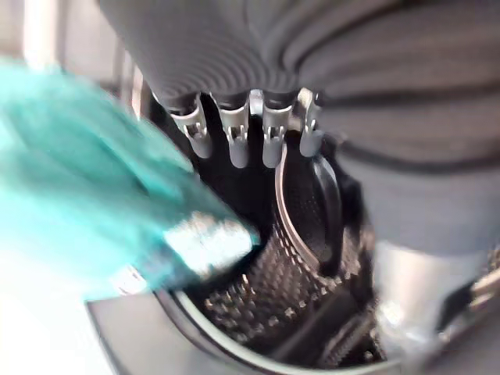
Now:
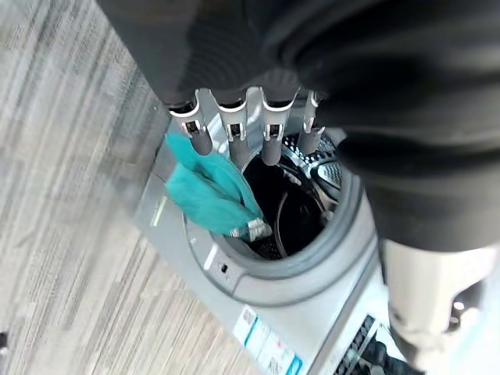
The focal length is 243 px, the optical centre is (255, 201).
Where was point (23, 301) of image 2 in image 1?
out of view
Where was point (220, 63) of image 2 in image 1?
on the gripper
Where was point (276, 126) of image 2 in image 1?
on the gripper
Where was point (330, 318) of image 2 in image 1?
out of view
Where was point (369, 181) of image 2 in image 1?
on the gripper
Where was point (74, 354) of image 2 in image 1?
out of view
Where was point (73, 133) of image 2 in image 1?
out of view
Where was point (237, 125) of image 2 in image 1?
on the gripper
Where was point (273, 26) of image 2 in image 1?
on the gripper
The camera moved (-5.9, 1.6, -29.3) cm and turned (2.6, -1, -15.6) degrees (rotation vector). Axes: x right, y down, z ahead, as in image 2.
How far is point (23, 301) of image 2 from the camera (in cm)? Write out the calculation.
Match in image 1: out of view, so can't triangulate
Depth by eye ≈ 62.9 cm
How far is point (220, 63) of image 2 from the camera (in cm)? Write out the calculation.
Match in image 1: it moves with the camera, so can't triangulate
Depth by eye ≈ 7.3 cm
